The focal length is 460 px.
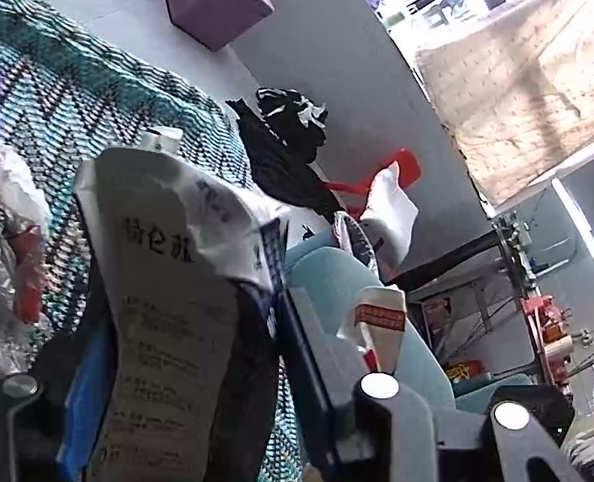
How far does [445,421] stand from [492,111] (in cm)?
256.0

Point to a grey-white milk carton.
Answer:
(163, 348)

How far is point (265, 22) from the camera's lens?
2031 mm

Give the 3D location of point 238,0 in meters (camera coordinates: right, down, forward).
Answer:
(-0.208, -0.961, 1.659)

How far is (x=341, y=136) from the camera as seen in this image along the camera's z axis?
235.3 cm

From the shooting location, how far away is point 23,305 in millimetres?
215

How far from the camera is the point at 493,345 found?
2.452 meters

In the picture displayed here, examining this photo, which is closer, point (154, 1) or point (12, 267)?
point (12, 267)

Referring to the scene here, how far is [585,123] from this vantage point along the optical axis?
89.62 inches

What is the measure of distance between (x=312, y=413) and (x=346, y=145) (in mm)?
2370

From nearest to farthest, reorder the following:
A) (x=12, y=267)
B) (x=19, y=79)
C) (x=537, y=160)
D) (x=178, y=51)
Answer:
(x=12, y=267)
(x=19, y=79)
(x=178, y=51)
(x=537, y=160)

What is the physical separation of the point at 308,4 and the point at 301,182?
0.845 meters

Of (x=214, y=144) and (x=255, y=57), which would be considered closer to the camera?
(x=214, y=144)

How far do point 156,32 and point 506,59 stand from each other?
174.1 cm

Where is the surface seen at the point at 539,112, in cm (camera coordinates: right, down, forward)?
(140.5, -65.1, 227.9)

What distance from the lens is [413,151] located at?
2.380 meters

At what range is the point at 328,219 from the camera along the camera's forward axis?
2.202m

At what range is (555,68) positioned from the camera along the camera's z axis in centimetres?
210.9
